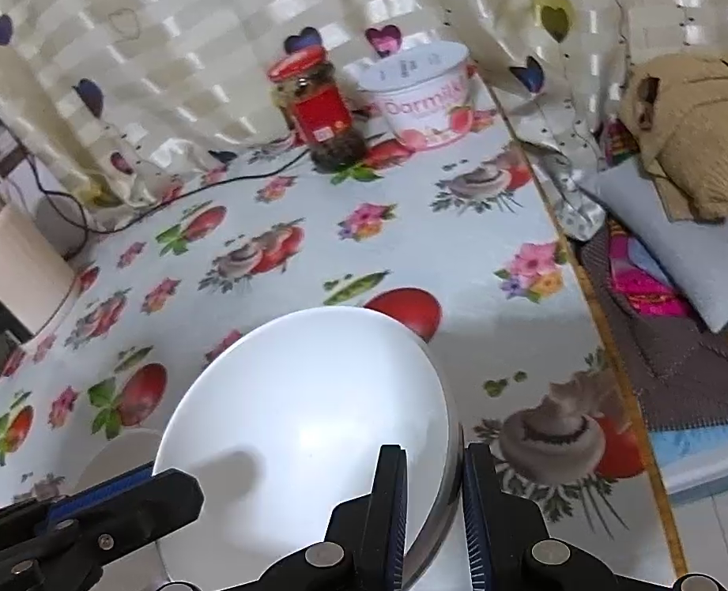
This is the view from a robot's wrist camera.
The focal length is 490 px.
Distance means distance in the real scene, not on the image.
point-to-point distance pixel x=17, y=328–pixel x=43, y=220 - 0.24m.
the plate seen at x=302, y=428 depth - 0.18m.
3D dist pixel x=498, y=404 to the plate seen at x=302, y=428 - 0.13m.
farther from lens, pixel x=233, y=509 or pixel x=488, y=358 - Pixel x=488, y=358.
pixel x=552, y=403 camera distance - 0.25m.
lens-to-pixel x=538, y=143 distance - 0.58m.
